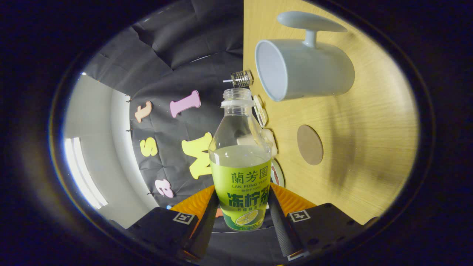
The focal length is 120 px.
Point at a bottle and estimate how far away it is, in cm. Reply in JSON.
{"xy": [240, 146], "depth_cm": 9.8}
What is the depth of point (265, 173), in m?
0.104
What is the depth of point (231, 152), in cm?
9.7
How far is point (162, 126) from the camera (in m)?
0.788
